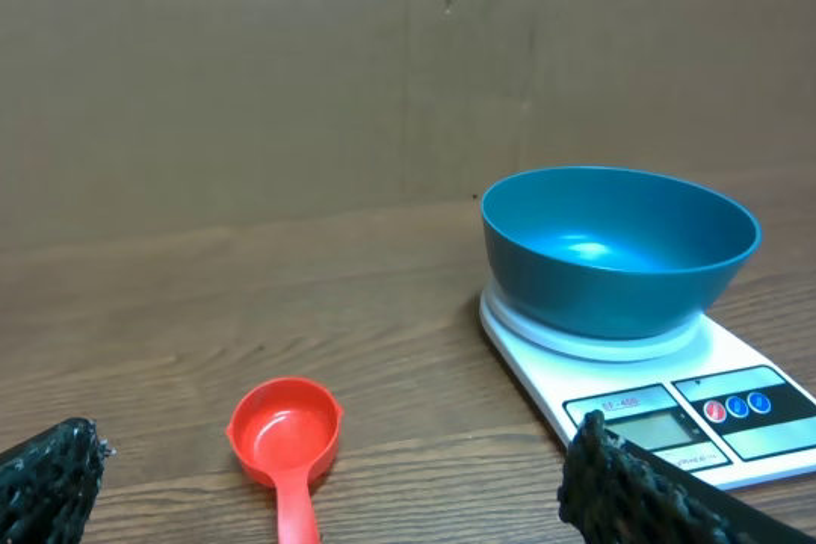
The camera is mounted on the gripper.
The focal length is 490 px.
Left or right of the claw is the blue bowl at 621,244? Right, as far as I can tell.
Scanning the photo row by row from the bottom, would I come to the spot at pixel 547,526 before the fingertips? Yes.
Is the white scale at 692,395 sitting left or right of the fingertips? Right, that's it.
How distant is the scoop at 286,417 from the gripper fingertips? Looks like 22.9 cm.
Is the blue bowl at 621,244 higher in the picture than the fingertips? Yes.
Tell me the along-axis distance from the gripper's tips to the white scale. Roughly 16.1 cm ahead of the tips.
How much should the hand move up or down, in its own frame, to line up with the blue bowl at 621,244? The gripper should go 8.2 cm down.
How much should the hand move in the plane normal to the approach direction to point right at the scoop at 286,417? Go 3.4 cm left and 14.9 cm down.
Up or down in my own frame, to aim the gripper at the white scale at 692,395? It's down.
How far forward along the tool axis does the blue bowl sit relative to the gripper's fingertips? Approximately 29.8 cm.
